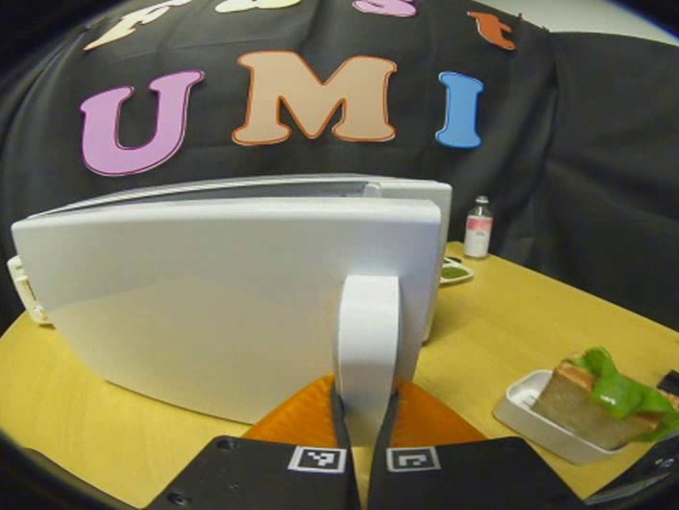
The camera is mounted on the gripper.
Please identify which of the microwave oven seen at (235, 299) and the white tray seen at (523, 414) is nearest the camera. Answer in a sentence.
In the depth comparison of the microwave oven seen at (235, 299) and the white tray seen at (523, 414), the closer one is the microwave oven.
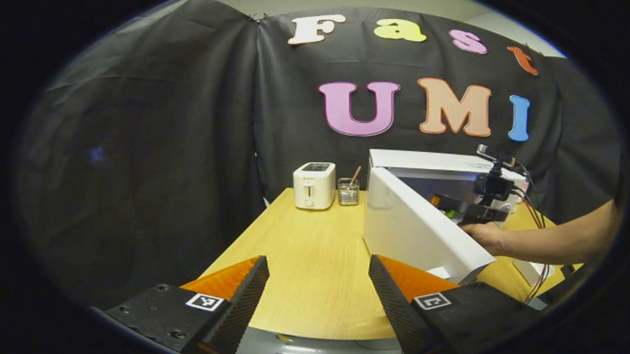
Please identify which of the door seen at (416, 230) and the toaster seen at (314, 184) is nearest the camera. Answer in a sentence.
In the depth comparison of the door seen at (416, 230) and the toaster seen at (314, 184), the closer one is the door.
